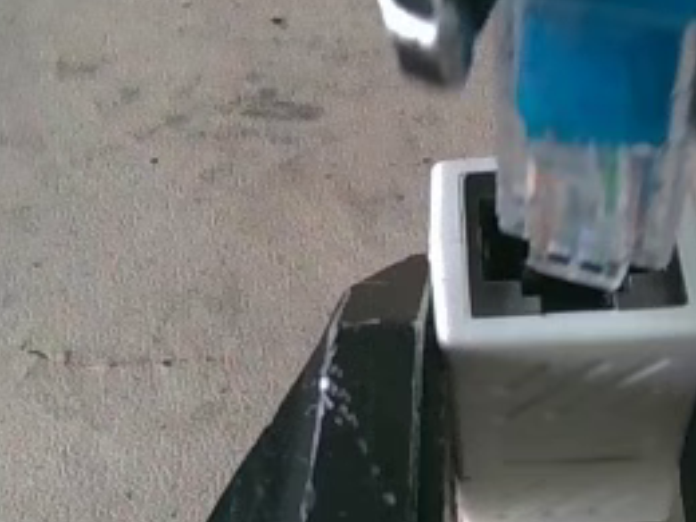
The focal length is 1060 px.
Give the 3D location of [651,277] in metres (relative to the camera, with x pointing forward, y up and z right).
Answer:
(0.077, -0.001, 0.023)

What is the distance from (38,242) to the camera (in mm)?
120

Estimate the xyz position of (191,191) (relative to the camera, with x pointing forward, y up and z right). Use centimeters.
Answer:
(12.3, 0.8, -1.7)

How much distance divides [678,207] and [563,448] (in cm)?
2.4

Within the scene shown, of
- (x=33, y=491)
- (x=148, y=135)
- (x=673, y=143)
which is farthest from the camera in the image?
(x=148, y=135)

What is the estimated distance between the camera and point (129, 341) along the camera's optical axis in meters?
0.113

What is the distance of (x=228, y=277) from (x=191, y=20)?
0.130 ft

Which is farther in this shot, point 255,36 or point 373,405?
point 255,36

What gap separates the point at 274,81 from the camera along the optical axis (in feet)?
0.431

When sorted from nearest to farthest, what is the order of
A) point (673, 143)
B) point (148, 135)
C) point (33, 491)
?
point (673, 143) → point (33, 491) → point (148, 135)

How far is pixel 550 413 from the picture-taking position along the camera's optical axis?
0.081 meters

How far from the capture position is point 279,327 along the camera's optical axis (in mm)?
112

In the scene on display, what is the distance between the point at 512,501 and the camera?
9.2 cm

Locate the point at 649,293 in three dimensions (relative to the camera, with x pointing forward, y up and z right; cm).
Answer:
(7.7, -0.2, 2.2)

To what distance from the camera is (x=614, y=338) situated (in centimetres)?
7.5

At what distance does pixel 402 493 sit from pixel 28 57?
93mm

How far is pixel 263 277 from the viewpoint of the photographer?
116 mm

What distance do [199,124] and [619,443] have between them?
2.62 inches

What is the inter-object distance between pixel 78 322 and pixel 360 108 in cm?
4.1

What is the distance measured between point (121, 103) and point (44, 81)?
0.035 feet

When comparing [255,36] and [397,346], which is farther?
[255,36]

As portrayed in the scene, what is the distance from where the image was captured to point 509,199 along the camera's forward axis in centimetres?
7.1

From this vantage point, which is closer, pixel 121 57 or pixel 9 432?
pixel 9 432
